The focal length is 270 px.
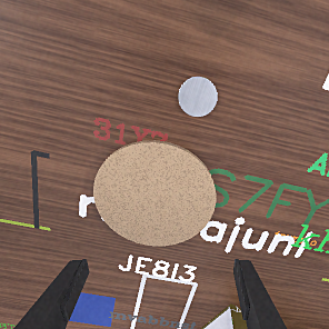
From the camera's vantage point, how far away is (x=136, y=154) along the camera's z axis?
7.10 inches

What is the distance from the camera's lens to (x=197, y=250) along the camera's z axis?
0.711ft

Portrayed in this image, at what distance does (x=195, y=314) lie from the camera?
25.2 cm

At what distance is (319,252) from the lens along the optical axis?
0.207 m

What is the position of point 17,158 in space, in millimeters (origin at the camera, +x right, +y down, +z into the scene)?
(-98, -3, 195)

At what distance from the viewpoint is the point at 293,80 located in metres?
0.155

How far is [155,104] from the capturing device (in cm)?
16.9

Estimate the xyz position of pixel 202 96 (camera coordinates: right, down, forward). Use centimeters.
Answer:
(2.4, -4.0, 16.2)

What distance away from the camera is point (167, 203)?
0.195m

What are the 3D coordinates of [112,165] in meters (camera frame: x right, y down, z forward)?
(-0.033, 0.001, 0.185)

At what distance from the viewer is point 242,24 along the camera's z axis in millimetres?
146

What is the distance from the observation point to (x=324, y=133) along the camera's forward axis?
0.166 meters
